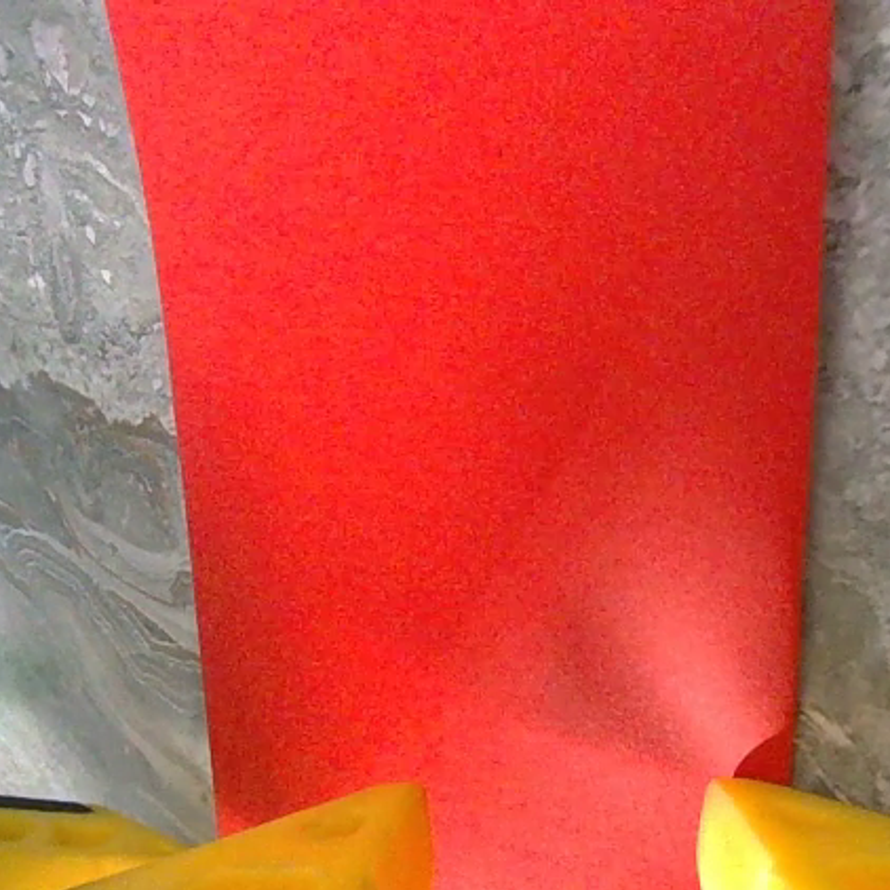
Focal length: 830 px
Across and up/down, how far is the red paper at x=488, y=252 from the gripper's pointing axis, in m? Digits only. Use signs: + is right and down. (-0.009, -0.059)
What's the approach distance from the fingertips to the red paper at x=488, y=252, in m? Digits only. 0.021
